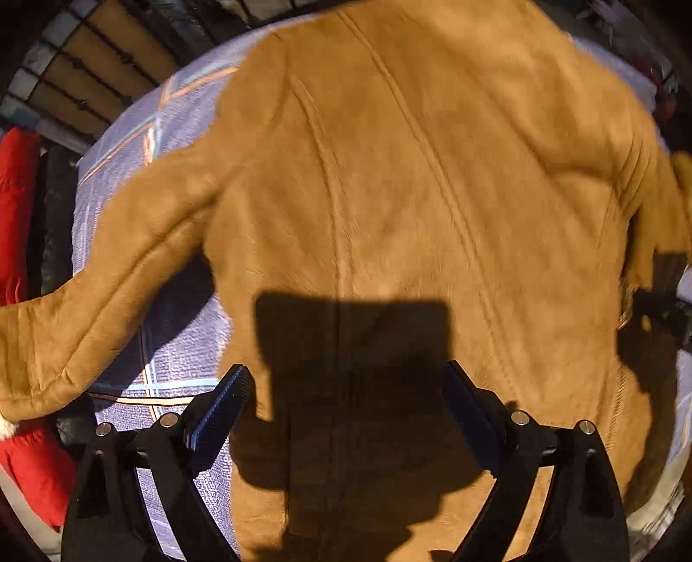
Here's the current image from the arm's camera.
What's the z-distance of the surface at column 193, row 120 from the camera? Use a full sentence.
From the viewpoint of this photo, the surface at column 193, row 120 is 7.0 inches away.
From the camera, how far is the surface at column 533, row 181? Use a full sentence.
From the look of it, the surface at column 533, row 181 is 5.4 inches from the camera.
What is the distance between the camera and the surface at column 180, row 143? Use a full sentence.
Along the camera's viewing axis, the surface at column 180, row 143 is 6.9 inches out.
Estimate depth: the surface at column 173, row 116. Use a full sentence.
The estimated depth of the surface at column 173, row 116 from the camera is 7.3 inches.
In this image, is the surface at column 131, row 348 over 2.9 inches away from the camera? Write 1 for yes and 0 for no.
1
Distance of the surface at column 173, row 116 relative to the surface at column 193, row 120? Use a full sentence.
The surface at column 173, row 116 lies at a distance from the surface at column 193, row 120 of about 1.8 inches.
